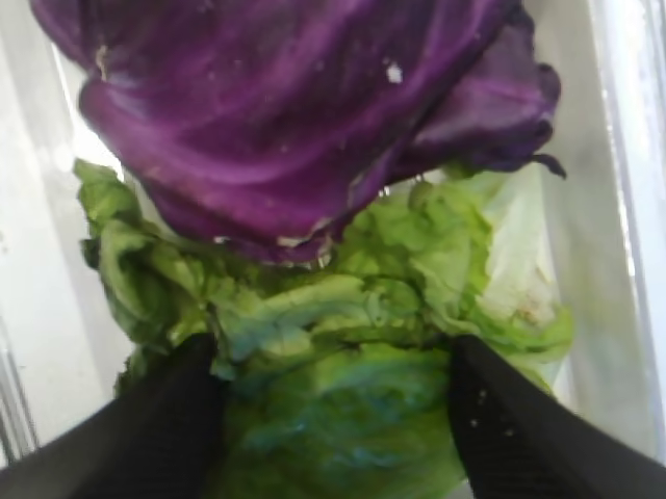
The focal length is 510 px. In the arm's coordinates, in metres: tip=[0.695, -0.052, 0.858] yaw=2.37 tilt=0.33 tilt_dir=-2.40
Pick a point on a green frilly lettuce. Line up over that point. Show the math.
Green frilly lettuce: pixel (416, 261)
Spot straight below the gripper: (334, 374)
Gap right in the picture ≈ 0.017 m
Gap up in the picture ≈ 0.027 m
Picture right, in the arm's axes = (cos(yaw), sin(yaw)) = (cos(2.37), sin(2.37)) = (-0.717, 0.697)
Picture up, in the arm's axes = (-sin(yaw), cos(yaw)) = (-0.697, -0.717)
Move = gap right · picture right + gap up · picture up = 0.017 · (-0.717, 0.697) + 0.027 · (-0.697, -0.717) = (-0.031, -0.008) m
New position = tip + move = (0.695, -0.052) + (-0.031, -0.008) = (0.664, -0.060) m
Length of the move = √((-0.031)² + (-0.008)²) = 0.032 m
Lined up to begin with (within 0.02 m)? 0.032 ≥ 0.02, so no
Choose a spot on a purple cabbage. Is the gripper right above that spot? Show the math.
Purple cabbage: pixel (292, 104)
Spot straight below the gripper: (334, 374)
Gap right in the picture ≈ -0.009 m
Gap up in the picture ≈ 0.058 m
Picture right, in the arm's axes = (cos(yaw), sin(yaw)) = (cos(2.37), sin(2.37)) = (-0.717, 0.697)
Picture up, in the arm's axes = (-sin(yaw), cos(yaw)) = (-0.697, -0.717)
Move = gap right · picture right + gap up · picture up = -0.009 · (-0.717, 0.697) + 0.058 · (-0.697, -0.717) = (-0.034, -0.048) m
New position = tip + move = (0.695, -0.052) + (-0.034, -0.048) = (0.661, -0.100) m
Length of the move = √((-0.034)² + (-0.048)²) = 0.059 m
Lined up (within 0.02 m)? 0.059 ≥ 0.02, so no
